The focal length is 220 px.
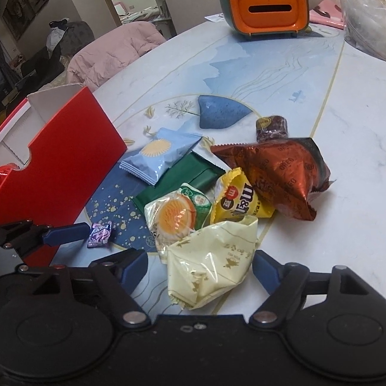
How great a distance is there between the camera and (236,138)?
0.250 m

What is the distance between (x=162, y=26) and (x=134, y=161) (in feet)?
10.817

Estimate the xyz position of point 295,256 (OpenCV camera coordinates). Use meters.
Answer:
(0.084, 0.052, 0.163)

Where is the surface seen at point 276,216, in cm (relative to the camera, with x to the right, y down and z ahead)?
(7.4, 2.1, 18.6)

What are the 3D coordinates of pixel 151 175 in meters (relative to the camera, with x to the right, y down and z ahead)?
(-0.044, -0.018, 0.230)

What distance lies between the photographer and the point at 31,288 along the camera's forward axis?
6.2 cm

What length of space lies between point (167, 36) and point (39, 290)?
339.5cm

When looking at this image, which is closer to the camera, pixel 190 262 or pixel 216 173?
pixel 190 262

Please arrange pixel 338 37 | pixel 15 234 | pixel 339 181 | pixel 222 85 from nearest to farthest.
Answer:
pixel 15 234 → pixel 339 181 → pixel 222 85 → pixel 338 37

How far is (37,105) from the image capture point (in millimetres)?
345

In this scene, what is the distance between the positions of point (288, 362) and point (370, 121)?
30.8 cm

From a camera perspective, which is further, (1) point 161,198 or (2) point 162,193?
(2) point 162,193

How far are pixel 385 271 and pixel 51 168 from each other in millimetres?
340

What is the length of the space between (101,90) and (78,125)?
1.000ft

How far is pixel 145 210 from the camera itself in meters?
0.193

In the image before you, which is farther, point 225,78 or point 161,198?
point 225,78

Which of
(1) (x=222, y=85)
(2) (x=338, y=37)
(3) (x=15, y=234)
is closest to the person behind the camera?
(3) (x=15, y=234)

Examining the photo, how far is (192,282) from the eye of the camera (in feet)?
0.385

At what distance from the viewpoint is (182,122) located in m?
0.292

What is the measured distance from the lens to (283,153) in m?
0.148

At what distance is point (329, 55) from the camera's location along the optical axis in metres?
0.324

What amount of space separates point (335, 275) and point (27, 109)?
534 mm

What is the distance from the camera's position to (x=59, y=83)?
1.402 meters
